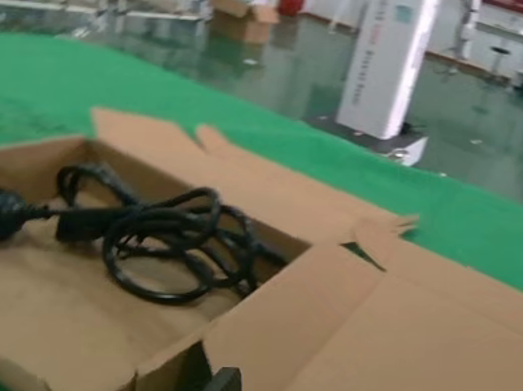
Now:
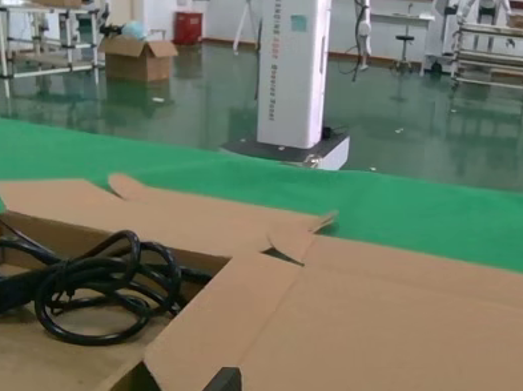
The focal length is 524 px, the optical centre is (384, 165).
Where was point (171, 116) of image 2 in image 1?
[258, 79]
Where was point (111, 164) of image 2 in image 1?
[201, 113]
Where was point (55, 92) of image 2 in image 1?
[160, 35]
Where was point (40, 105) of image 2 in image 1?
[144, 45]
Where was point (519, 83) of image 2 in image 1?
out of view
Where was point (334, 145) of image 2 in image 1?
[410, 142]
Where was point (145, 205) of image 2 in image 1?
[227, 163]
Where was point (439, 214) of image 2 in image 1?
out of view
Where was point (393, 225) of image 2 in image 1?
[475, 244]
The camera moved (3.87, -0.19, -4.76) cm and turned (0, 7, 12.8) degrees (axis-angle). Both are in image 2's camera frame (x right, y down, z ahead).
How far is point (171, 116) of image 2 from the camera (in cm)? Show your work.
In image 1: (258, 79)
Lens distortion: small
Without the rotation = (258, 79) rotated by (0, -7, -12.8) degrees = (172, 114)
Disparity in y = 114 - 116 = -2 px, too small to triangulate
Depth by eye: about 396.6 cm
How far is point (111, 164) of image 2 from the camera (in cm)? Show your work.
In image 1: (201, 113)
Lens distortion: small
Without the rotation = (201, 113) rotated by (0, -7, -12.8) degrees = (119, 162)
Disparity in x = 119 - 111 = 8 px, too small to triangulate
Depth by eye: about 76.5 cm
